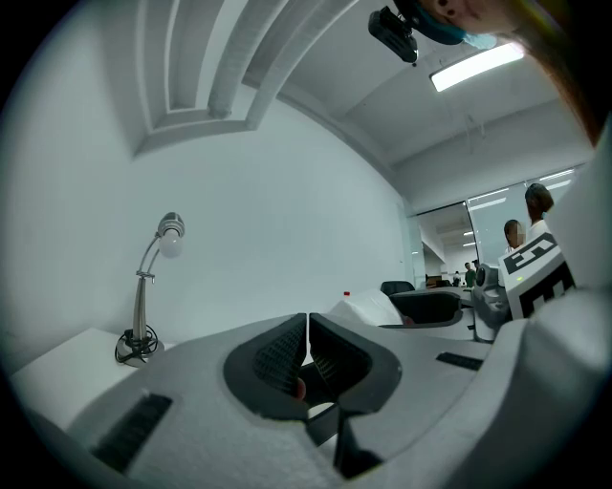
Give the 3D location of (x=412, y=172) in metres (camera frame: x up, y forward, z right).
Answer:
(1.428, 2.335, 2.111)

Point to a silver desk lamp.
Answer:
(141, 310)

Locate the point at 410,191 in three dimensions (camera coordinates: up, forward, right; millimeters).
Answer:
(1002, 2333, 1988)

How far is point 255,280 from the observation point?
23.29 inches

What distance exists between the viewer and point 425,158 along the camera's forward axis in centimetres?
216.7

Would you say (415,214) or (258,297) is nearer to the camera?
(258,297)

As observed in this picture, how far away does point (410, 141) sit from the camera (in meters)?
2.02

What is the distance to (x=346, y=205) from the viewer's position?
1.07 m

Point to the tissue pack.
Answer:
[369, 308]

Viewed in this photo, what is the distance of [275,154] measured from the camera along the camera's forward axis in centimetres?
77.3

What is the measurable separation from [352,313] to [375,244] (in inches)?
48.35

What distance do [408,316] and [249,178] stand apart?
0.78 meters

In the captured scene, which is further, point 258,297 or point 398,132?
point 398,132

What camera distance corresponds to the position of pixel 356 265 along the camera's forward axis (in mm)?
1005

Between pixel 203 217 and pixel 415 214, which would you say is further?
pixel 415 214

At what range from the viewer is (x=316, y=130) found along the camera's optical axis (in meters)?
1.06

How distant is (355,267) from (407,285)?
663mm

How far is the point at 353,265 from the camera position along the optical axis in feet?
3.23

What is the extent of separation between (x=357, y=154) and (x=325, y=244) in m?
1.23
